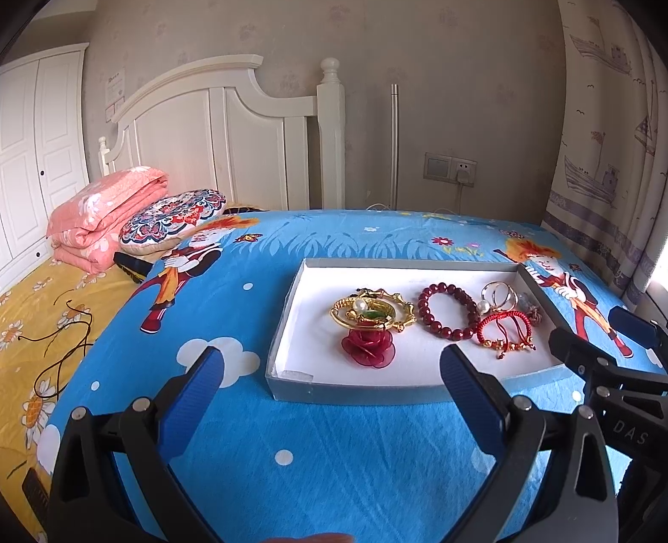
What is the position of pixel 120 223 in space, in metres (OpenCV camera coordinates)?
(-0.830, -0.190, 0.762)

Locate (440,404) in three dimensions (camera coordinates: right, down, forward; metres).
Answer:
(0.084, 0.104, 0.176)

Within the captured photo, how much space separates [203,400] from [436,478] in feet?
0.503

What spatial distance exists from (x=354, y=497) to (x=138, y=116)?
59.98 inches

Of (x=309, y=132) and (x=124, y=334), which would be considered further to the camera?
(x=309, y=132)

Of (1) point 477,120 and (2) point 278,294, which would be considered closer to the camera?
(2) point 278,294

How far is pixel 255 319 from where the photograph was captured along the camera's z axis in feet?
0.873

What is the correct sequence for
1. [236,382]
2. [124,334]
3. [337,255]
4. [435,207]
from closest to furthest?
[236,382], [124,334], [337,255], [435,207]

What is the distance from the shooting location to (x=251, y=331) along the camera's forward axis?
0.252m

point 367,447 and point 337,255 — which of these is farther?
point 337,255

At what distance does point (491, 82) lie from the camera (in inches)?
21.79

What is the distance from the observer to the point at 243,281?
32.7cm

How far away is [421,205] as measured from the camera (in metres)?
0.834

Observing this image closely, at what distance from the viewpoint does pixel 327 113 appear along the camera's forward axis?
0.699m

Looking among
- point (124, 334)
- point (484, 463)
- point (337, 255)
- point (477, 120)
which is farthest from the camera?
point (477, 120)

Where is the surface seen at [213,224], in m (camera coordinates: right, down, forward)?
(-0.242, -0.096, 0.486)

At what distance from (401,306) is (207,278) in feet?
0.837

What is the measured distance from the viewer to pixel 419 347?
8.88 inches

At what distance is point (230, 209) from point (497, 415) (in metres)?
0.952

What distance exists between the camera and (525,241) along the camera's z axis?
1.419 feet

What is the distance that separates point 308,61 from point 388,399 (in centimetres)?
95.3

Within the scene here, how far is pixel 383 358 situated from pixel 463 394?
12.9 cm

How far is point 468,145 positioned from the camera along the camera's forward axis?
690 mm
